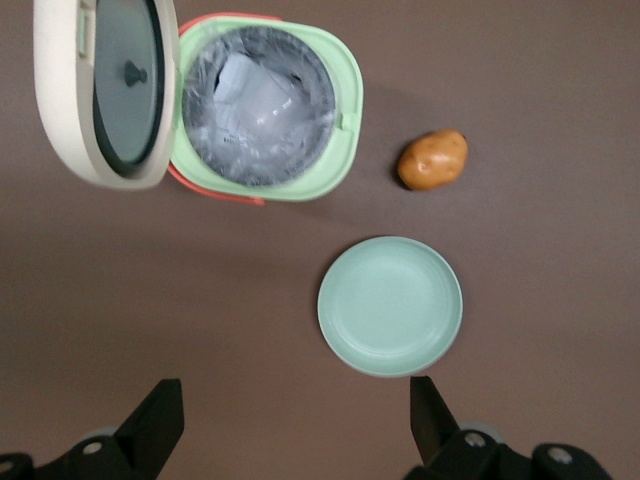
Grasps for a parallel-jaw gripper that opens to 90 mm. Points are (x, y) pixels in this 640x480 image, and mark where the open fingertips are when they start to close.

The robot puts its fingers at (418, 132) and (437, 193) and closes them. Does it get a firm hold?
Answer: Yes

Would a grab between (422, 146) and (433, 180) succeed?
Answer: No

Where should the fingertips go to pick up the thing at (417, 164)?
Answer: [[419, 130], [443, 192]]

